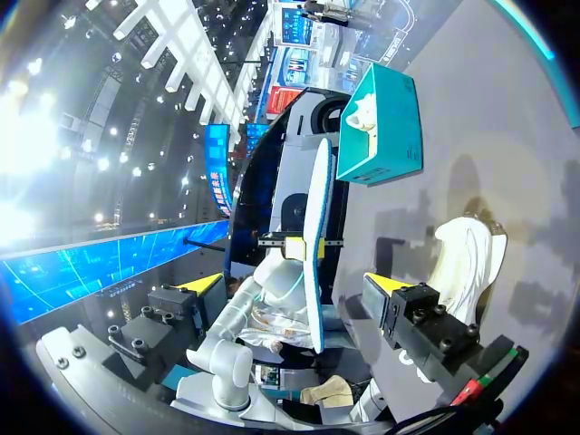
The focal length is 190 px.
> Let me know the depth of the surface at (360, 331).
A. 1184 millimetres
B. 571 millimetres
B. 571 millimetres
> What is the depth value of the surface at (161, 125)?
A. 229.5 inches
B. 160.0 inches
B. 160.0 inches
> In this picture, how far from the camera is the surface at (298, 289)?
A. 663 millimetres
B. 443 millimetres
B. 443 millimetres
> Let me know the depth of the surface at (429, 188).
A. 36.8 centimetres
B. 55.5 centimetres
A. 36.8 centimetres
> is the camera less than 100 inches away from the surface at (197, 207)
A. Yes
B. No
B. No
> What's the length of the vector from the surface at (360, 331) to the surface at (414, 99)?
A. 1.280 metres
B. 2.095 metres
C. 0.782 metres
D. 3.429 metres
C. 0.782 metres
